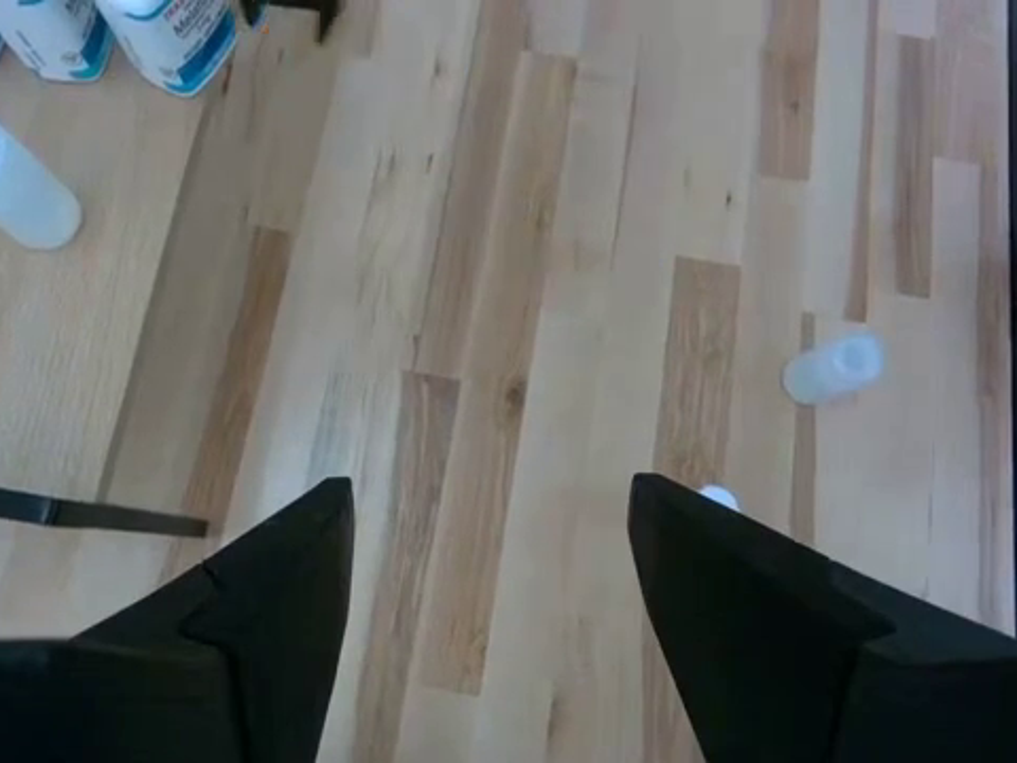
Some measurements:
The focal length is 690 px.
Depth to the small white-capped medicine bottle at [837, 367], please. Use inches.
Estimated at 15.8 in.
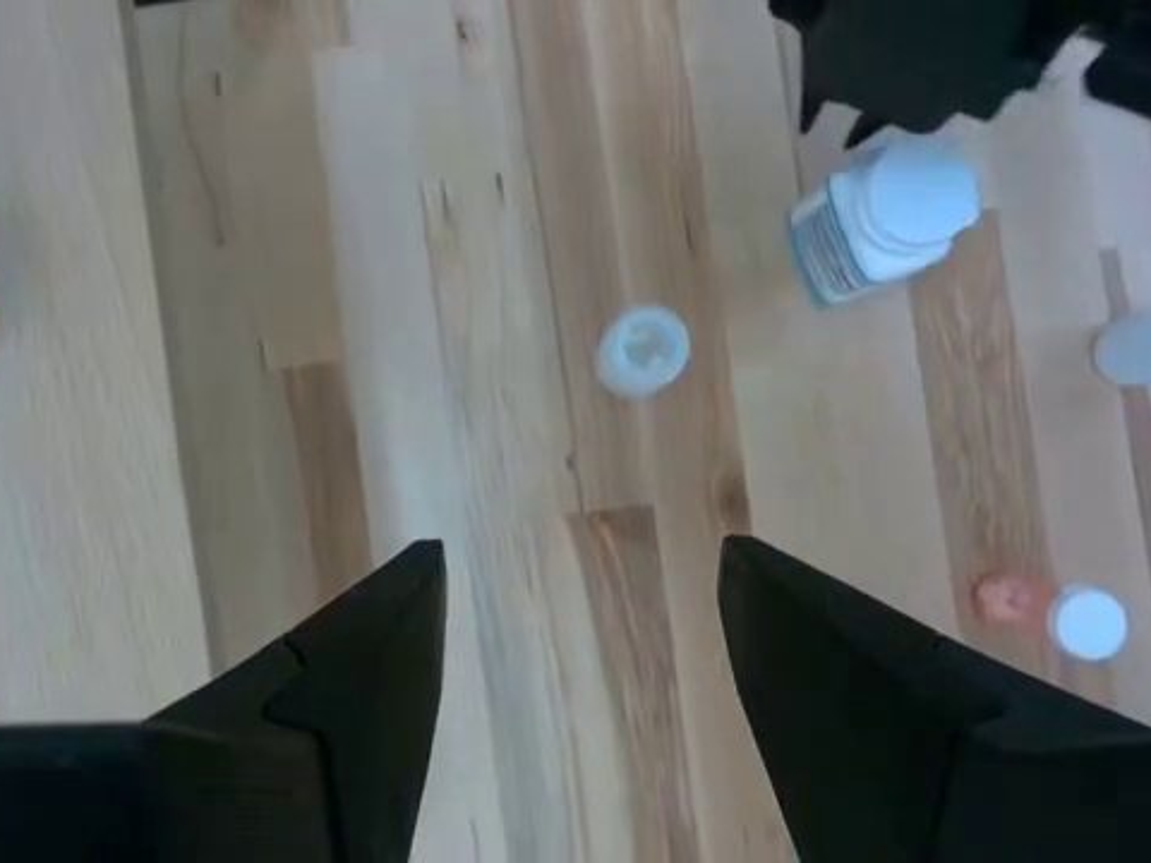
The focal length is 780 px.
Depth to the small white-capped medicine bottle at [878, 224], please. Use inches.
Estimated at 11.1 in.
